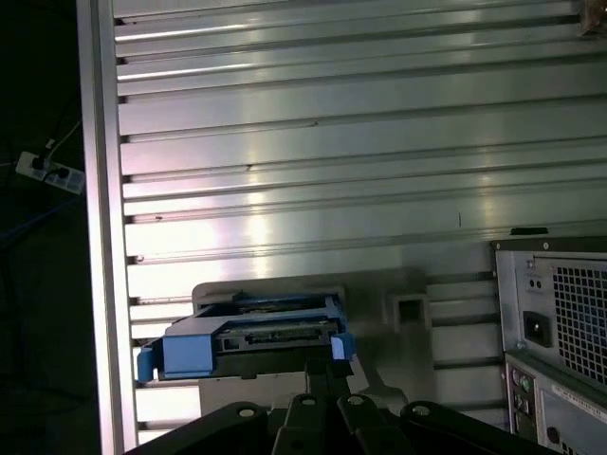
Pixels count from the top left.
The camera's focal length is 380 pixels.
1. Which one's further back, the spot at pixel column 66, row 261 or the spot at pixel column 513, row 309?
the spot at pixel column 66, row 261
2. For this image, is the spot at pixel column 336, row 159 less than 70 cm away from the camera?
yes
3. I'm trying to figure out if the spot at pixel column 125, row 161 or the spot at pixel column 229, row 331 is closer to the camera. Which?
the spot at pixel column 229, row 331
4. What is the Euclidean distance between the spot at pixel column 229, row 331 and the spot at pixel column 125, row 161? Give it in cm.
~23.9 cm
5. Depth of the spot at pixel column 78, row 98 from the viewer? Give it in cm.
~123.7 cm
